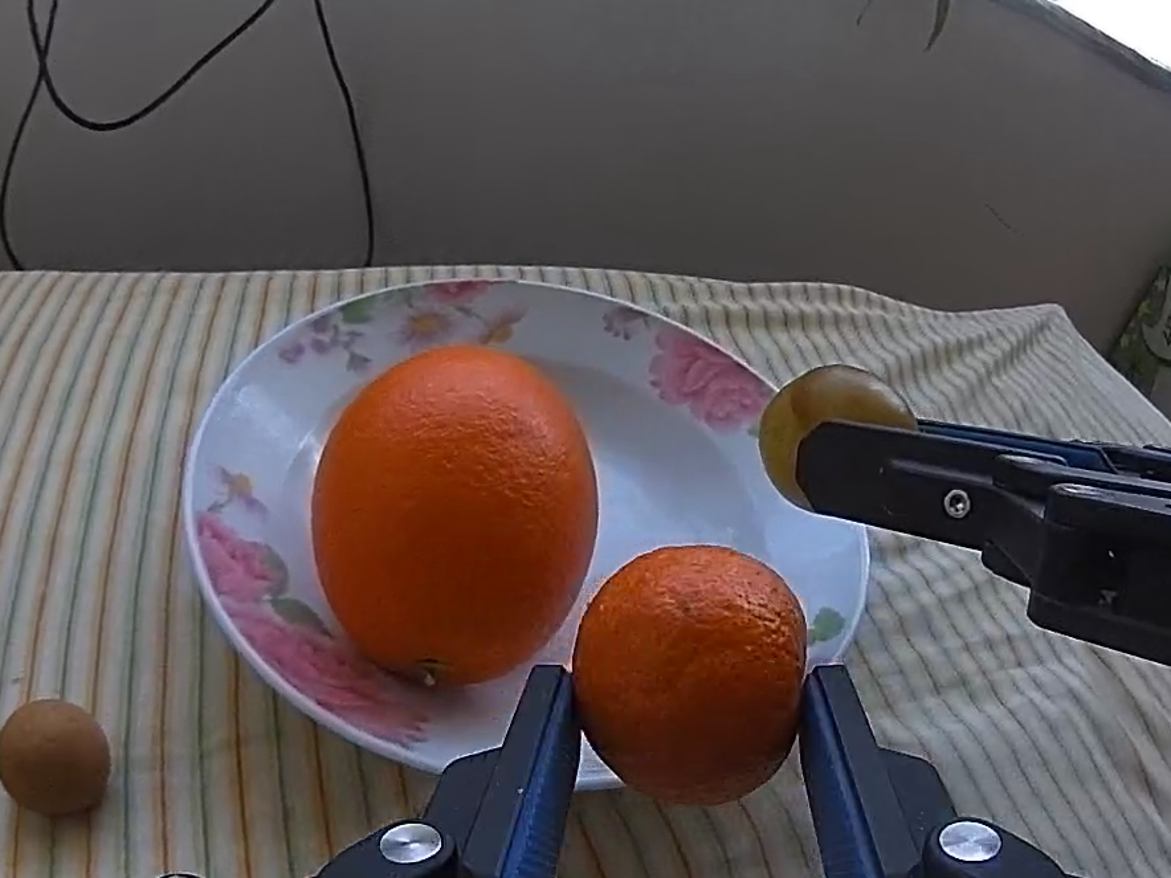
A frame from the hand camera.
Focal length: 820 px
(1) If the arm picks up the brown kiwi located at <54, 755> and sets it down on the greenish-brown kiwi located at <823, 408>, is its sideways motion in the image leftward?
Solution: no
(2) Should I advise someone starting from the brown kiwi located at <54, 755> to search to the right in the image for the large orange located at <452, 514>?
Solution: yes
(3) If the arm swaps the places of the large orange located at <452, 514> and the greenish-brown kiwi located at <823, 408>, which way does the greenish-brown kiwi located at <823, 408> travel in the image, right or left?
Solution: left
